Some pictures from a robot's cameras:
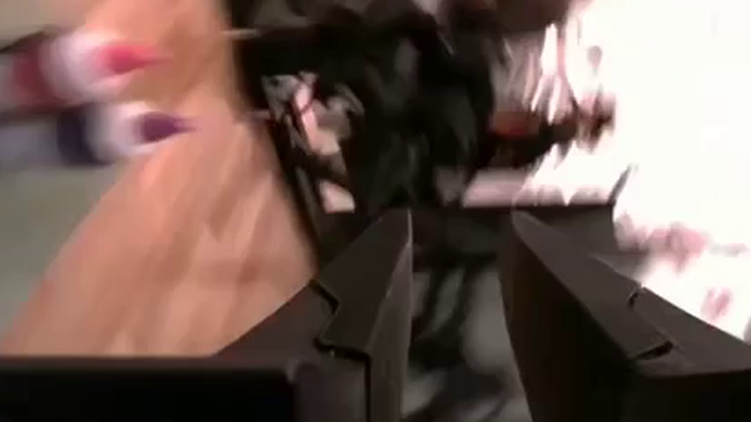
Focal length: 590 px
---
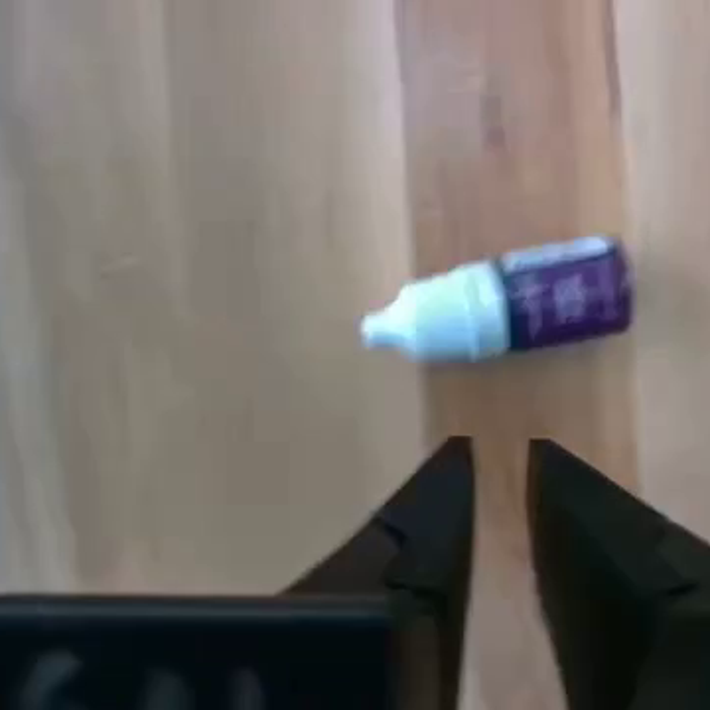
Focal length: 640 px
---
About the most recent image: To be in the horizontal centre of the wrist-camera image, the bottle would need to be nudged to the left.
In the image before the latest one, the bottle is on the left.
